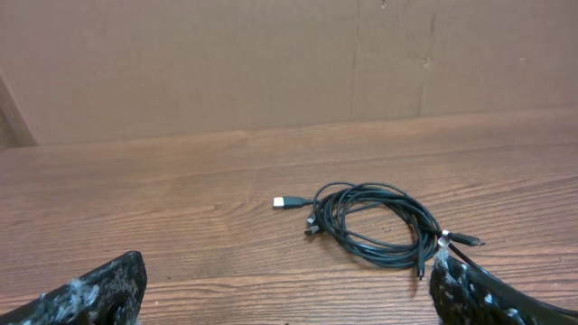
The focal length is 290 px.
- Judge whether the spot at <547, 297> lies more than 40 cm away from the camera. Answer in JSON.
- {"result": false}
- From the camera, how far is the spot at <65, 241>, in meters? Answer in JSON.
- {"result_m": 0.351}
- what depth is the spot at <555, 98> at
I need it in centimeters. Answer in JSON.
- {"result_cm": 62.9}
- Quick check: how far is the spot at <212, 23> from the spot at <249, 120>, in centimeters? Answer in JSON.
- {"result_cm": 19.0}
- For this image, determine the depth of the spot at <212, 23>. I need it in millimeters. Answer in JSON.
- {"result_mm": 514}
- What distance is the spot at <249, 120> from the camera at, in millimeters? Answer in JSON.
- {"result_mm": 602}
